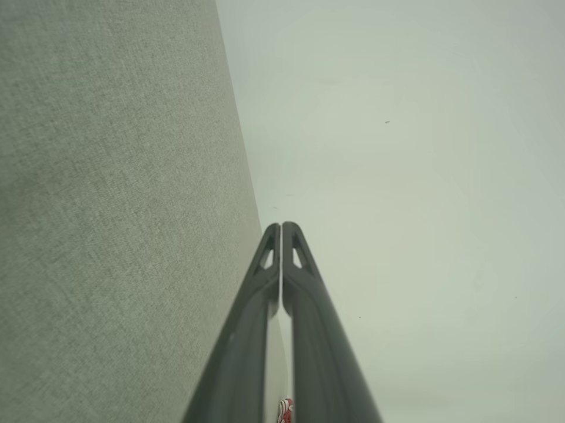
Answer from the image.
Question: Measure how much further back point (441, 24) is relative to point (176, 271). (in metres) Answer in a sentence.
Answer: Point (441, 24) is farther from the camera than point (176, 271) by 0.178 m.

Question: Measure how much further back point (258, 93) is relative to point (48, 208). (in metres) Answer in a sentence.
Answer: Point (258, 93) is farther from the camera than point (48, 208) by 0.354 m.

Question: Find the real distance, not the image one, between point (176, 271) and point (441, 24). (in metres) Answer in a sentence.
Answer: The vector from point (176, 271) to point (441, 24) has a length of 0.502 m.

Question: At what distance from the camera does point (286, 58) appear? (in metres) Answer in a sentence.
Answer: From the look of it, point (286, 58) is 0.474 m from the camera.

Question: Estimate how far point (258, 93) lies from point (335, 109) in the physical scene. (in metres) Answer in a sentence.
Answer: A straight line from point (335, 109) to point (258, 93) would be 0.135 m long.

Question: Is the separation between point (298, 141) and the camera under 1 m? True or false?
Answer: True.

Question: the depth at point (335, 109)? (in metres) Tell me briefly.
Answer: The range from the camera to point (335, 109) is 0.494 m.

